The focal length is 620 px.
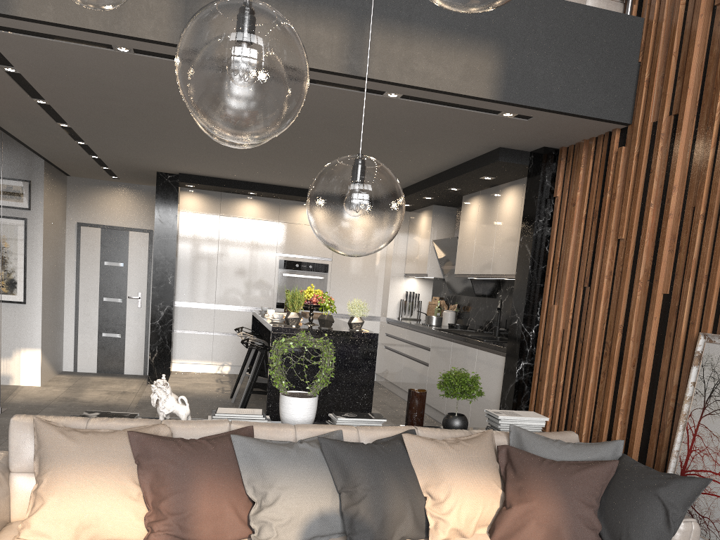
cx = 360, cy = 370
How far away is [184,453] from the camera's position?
2673 millimetres

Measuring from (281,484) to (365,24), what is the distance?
243cm

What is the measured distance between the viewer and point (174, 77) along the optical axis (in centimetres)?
361

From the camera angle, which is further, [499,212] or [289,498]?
[499,212]

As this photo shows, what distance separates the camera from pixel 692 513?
9.81 feet

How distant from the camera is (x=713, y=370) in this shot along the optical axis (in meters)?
2.98

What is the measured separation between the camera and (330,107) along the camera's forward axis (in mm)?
3949

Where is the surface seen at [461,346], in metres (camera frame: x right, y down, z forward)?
(0.95, -0.22, 5.75)

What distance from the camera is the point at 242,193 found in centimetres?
771

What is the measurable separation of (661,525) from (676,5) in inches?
110

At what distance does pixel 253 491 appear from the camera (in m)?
2.73

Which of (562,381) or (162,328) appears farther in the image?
(162,328)

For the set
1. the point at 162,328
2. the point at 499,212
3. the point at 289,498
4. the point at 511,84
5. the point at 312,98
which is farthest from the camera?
the point at 162,328

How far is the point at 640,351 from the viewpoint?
140 inches

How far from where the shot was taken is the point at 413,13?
3.32 meters

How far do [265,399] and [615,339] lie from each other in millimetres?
3877

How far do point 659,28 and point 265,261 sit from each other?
17.6ft

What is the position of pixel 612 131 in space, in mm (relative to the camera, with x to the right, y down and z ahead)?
(1602, -1520, 3912)

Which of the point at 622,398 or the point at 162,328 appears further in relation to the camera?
the point at 162,328

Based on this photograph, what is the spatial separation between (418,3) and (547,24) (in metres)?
0.78

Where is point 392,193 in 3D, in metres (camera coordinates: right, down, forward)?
(0.07, -0.41, 1.41)

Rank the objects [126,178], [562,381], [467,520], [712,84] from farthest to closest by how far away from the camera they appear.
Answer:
[126,178], [562,381], [712,84], [467,520]

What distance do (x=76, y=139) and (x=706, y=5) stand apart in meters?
5.13
